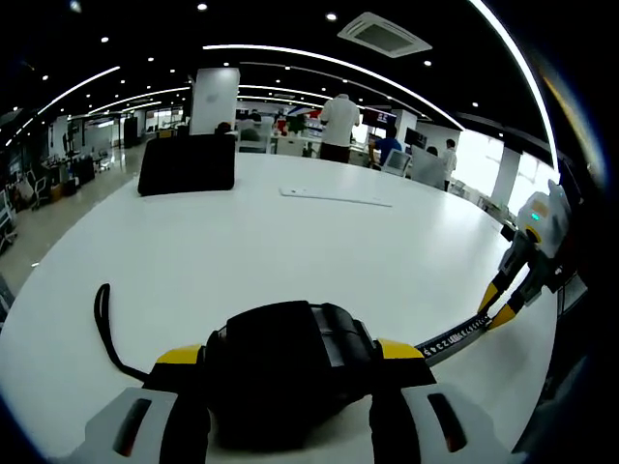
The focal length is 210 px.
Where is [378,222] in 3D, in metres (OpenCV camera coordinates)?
(0.161, -0.047, 0.390)

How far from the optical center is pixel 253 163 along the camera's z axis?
2.282 ft

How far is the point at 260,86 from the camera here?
16.702 ft

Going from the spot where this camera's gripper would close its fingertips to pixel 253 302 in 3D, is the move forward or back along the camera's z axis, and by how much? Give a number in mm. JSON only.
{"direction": "forward", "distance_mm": 68}

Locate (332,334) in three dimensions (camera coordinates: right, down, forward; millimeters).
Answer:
(12, 32, 70)

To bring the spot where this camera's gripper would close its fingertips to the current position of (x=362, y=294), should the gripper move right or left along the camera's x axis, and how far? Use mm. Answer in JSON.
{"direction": "right", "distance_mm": 66}

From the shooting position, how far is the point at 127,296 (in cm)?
15.2

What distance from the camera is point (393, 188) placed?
0.713 m

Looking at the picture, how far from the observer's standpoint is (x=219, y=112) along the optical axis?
14.493 ft

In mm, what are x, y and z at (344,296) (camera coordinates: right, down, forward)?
(48, 52, 206)

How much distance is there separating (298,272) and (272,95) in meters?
7.290

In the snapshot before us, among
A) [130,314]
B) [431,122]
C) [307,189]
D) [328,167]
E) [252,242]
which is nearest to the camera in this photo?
[130,314]

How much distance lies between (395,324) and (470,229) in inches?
24.27

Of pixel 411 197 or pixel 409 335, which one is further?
pixel 411 197

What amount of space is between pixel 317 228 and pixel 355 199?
0.215m

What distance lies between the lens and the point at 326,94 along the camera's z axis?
555.0 cm

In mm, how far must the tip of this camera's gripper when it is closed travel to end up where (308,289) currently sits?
94

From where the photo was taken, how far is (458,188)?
4.229 m

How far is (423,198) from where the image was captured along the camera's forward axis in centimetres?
70.5

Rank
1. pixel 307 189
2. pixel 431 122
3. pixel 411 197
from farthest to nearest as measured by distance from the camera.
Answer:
1. pixel 431 122
2. pixel 411 197
3. pixel 307 189

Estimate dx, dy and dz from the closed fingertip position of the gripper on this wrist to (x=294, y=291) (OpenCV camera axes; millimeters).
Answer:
(-7, -13, 88)

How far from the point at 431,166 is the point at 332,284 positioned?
5.795ft

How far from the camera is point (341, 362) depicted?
0.203ft

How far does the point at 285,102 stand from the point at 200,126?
2.901 metres

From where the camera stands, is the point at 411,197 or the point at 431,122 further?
the point at 431,122

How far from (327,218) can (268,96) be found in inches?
279.47

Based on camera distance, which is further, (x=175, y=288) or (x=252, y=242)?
(x=252, y=242)
